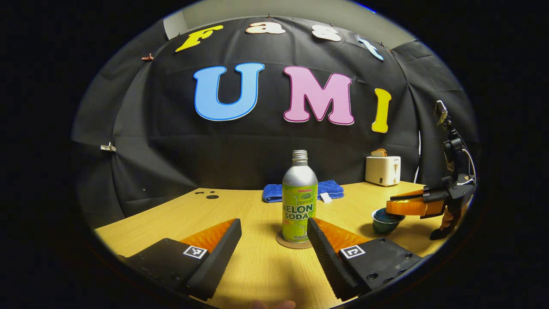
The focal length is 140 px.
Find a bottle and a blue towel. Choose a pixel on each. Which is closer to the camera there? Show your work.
Bottle: at (300, 181), depth ~ 21.4 cm
Blue towel: at (328, 187), depth ~ 57.0 cm
Compare the depths: 21.4 < 57.0
Closer to the camera: bottle
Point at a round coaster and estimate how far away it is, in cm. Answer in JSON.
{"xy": [306, 245], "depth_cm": 21.1}
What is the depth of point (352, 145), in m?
0.62
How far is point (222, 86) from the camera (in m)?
0.50
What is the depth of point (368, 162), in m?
0.64
